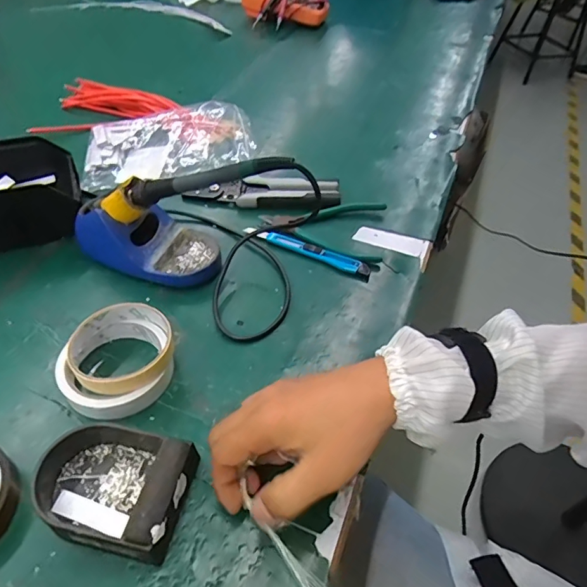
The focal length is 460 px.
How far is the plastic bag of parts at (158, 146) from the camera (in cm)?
63.7
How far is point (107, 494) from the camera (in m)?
0.307
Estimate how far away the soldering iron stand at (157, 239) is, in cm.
48.6
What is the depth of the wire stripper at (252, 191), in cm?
58.7
